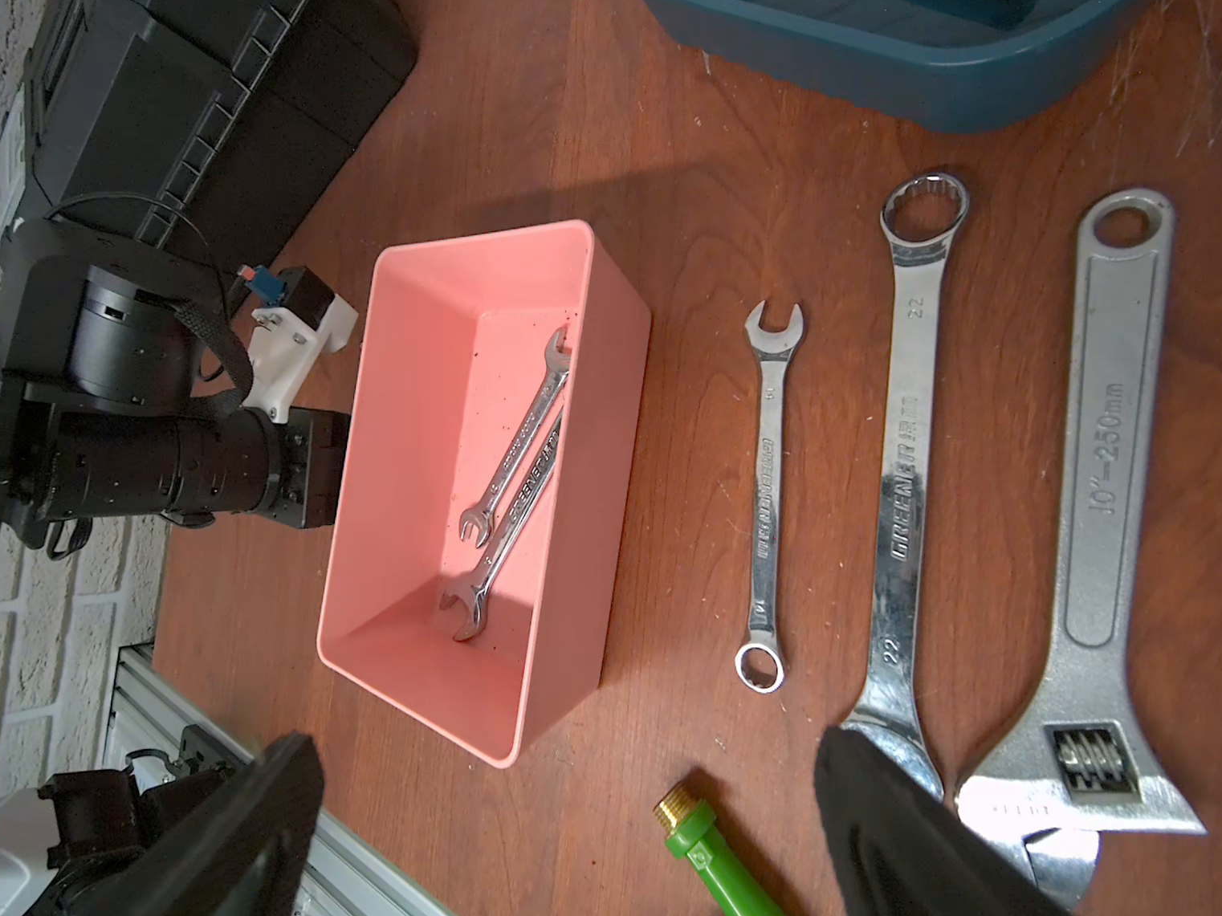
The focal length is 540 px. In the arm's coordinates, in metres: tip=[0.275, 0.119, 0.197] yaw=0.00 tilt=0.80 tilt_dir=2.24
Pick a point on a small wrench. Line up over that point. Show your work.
Small wrench: pixel (771, 344)
Going straight down, the gripper lands at: (798, 627)
Offset right in the picture ≈ -0.006 m
Offset up in the picture ≈ 0.128 m
Picture right, in the arm's axes = (cos(yaw), sin(yaw)) = (cos(0.00), sin(0.00)) = (1.000, 0.000)
Picture up, in the arm's axes = (-sin(yaw), cos(yaw)) = (0.000, 1.000)
Move = offset right × picture right + offset up × picture up = -0.006 × (1.000, 0.000) + 0.128 × (0.000, 1.000) = (-0.006, 0.128) m
Goal = tip + move = (0.275, 0.119) + (-0.006, 0.128) = (0.269, 0.247) m
Length of the move = √((-0.006)² + 0.128²) = 0.128 m
Already lined up (within 0.02 m)? 0.128 ≥ 0.02, so no
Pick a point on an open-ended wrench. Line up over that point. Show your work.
Open-ended wrench: pixel (1071, 779)
Going straight down, the gripper lands at: (798, 627)
Offset right in the picture ≈ 0.092 m
Offset up in the picture ≈ -0.040 m
Picture right, in the arm's axes = (cos(yaw), sin(yaw)) = (cos(0.00), sin(0.00)) = (1.000, 0.000)
Picture up, in the arm's axes = (-sin(yaw), cos(yaw)) = (0.000, 1.000)
Move = offset right × picture right + offset up × picture up = 0.092 × (1.000, 0.000) + (-0.040) × (0.000, 1.000) = (0.092, -0.040) m
Goal = tip + move = (0.275, 0.119) + (0.092, -0.040) = (0.367, 0.079) m
Length of the move = √(0.092² + (-0.040)²) = 0.100 m
Already lined up (within 0.02 m)? 0.100 ≥ 0.02, so no
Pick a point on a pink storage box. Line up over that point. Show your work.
Pink storage box: pixel (471, 301)
Going straight down, the gripper lands at: (798, 627)
Offset right in the picture ≈ -0.198 m
Offset up in the picture ≈ 0.186 m
Picture right, in the arm's axes = (cos(yaw), sin(yaw)) = (cos(0.00), sin(0.00)) = (1.000, 0.000)
Picture up, in the arm's axes = (-sin(yaw), cos(yaw)) = (0.000, 1.000)
Move = offset right × picture right + offset up × picture up = -0.198 × (1.000, 0.000) + 0.186 × (0.000, 1.000) = (-0.198, 0.186) m
Goal = tip + move = (0.275, 0.119) + (-0.198, 0.186) = (0.077, 0.305) m
Length of the move = √((-0.198)² + 0.186²) = 0.272 m
Already lined up (within 0.02 m)? 0.272 ≥ 0.02, so no
